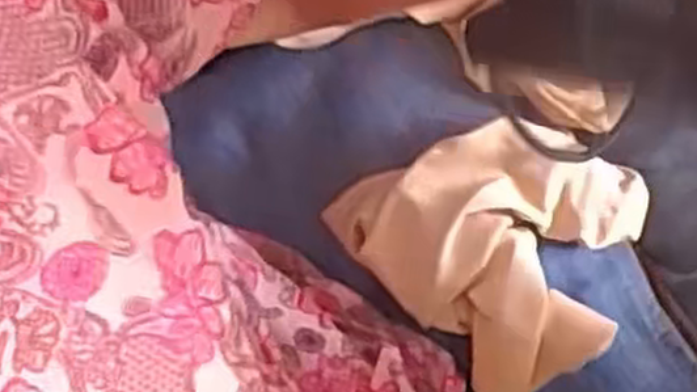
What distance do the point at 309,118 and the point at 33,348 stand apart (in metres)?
0.257

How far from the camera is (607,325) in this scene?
0.430 metres

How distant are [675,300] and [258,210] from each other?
19.3 cm

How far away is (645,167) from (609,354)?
89mm

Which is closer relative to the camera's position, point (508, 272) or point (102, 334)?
point (102, 334)

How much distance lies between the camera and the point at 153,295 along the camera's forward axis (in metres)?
0.253

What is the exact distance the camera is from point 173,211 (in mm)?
271

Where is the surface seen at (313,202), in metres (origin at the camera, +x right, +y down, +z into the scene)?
(-0.014, 0.003, 0.474)

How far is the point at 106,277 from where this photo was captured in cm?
24.0

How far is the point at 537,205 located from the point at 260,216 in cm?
12.7

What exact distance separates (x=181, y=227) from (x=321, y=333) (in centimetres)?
16.4

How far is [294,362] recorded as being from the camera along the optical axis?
1.368 ft

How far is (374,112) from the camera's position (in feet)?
1.540

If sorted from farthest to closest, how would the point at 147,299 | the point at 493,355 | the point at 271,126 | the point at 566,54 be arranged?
the point at 271,126, the point at 493,355, the point at 566,54, the point at 147,299

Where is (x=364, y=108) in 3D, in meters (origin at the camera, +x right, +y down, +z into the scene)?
(0.008, -0.039, 0.470)

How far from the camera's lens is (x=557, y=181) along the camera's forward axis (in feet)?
1.419

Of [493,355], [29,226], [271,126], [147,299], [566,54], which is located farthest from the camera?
[271,126]

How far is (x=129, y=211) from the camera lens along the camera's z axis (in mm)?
261

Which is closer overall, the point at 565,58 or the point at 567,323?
the point at 565,58

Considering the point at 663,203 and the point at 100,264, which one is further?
the point at 663,203

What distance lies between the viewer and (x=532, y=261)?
0.426 metres

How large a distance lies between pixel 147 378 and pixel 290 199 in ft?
0.747

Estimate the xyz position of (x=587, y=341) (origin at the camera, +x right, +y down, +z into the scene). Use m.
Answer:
(0.100, 0.061, 0.423)
